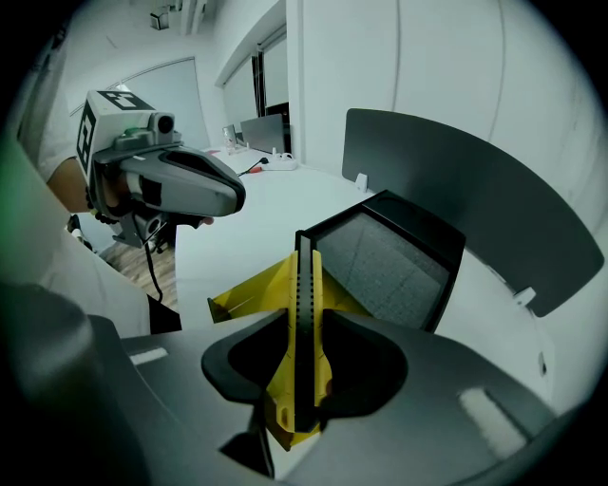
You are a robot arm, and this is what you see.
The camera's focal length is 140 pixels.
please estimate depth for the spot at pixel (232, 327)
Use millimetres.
69 mm

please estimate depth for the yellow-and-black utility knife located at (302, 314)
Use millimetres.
110 mm

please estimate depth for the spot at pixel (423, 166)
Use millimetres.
267 mm

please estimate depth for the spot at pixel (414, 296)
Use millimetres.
145 mm

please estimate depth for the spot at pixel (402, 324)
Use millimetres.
125 mm

